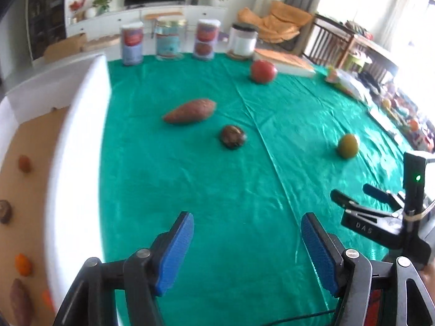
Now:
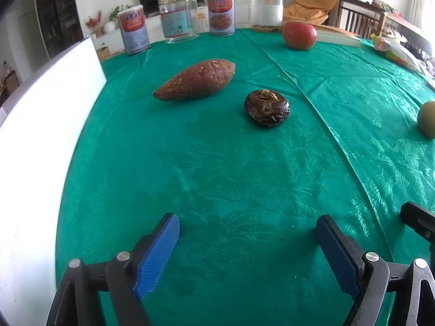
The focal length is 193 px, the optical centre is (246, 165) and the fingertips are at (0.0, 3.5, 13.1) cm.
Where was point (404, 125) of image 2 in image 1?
[325, 149]
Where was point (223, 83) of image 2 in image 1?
[207, 116]
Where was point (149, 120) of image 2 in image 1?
[158, 135]
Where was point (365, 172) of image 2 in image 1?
[286, 177]
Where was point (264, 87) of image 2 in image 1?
[232, 120]
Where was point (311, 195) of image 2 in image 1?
[253, 187]
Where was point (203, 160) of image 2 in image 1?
[197, 165]
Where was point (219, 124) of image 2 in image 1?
[204, 144]
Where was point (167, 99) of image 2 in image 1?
[171, 123]
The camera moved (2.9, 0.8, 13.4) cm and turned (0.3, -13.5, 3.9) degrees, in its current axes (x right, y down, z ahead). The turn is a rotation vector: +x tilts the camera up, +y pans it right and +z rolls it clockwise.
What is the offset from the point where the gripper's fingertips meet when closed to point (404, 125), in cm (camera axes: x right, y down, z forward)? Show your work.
Same point in image 1: (325, 149)
Lens distortion: too large to triangulate
Estimated depth ≈ 18.5 cm
Right of the camera ≈ 21.0 cm
Down from the camera ≈ -5.2 cm
From the fingertips = (right, down, depth) - fingertips = (21.0, -5.2, 18.5) - (0.0, 3.5, 13.1) = (21.0, -8.7, 5.4) cm
Between the fingers? no
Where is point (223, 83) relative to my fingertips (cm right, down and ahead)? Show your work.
Same point in image 1: (207, 116)
Lens distortion: too large to triangulate
Estimated depth ≈ 19.3 cm
Right of the camera ≈ -2.5 cm
Down from the camera ≈ -8.8 cm
From the fingertips = (right, down, depth) - fingertips = (-2.5, -8.8, 19.3) - (0.0, 3.5, 13.1) = (-2.5, -12.3, 6.2) cm
Between the fingers? no
